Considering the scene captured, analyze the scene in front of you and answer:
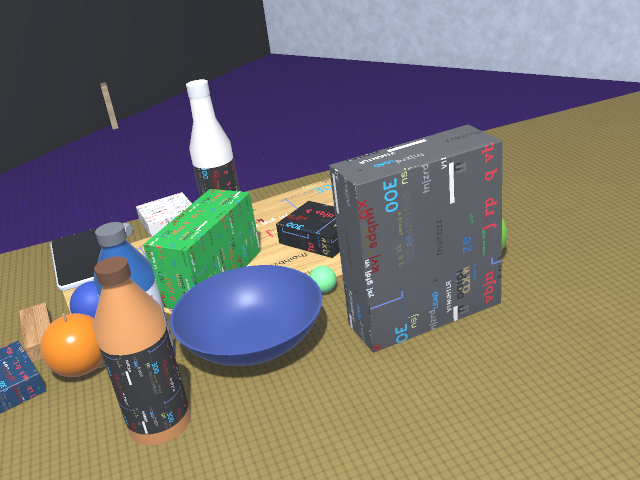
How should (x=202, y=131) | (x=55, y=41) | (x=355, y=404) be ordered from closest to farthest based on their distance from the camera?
(x=355, y=404) → (x=202, y=131) → (x=55, y=41)

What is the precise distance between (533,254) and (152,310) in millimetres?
514

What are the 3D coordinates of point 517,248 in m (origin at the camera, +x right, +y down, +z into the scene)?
(0.264, 0.011, 0.941)

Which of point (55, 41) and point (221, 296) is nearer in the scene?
point (221, 296)

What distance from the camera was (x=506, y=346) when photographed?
771 mm

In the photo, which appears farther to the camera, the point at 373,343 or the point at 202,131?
the point at 202,131

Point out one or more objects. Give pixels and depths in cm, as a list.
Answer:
- block (34, 328): 87.4 cm

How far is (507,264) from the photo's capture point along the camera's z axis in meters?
0.910

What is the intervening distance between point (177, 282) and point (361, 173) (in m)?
0.305

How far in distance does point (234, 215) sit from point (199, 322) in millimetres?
164

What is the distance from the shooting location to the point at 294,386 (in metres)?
0.755

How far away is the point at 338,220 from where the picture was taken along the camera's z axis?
761 mm

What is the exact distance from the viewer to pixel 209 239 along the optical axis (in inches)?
35.01

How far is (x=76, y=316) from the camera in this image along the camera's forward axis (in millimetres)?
802

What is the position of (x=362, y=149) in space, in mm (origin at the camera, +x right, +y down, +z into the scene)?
(200, -426, 3312)

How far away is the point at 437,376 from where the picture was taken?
2.434 feet

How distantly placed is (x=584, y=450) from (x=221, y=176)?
60.9 cm

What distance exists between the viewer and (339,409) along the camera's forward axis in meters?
0.717
